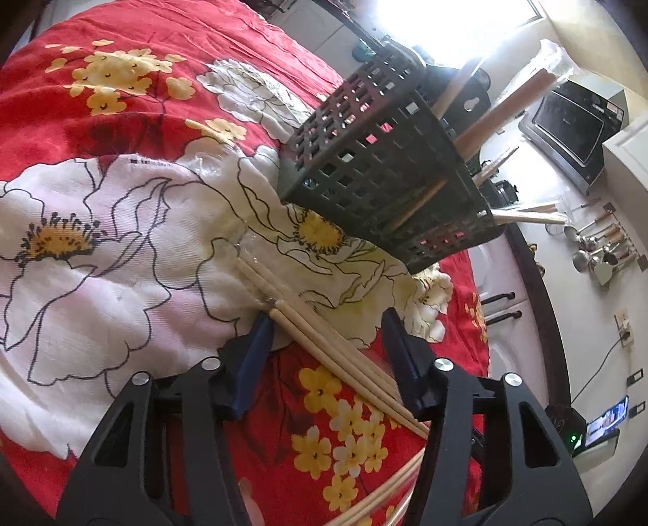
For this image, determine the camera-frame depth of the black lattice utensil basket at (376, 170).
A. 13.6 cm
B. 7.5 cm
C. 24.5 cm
A.
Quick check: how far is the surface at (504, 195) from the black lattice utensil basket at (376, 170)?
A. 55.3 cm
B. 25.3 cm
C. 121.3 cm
C.
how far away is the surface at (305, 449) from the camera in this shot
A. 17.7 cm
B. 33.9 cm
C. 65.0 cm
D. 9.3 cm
D.
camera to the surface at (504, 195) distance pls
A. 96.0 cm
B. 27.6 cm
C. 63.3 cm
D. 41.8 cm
A.
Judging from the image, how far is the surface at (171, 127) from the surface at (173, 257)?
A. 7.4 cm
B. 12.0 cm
A.
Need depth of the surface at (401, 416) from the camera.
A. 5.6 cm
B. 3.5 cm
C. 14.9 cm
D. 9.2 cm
C.
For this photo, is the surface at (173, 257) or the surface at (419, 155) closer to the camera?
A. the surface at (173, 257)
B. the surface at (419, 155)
A.
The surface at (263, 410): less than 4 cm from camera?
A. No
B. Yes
A.
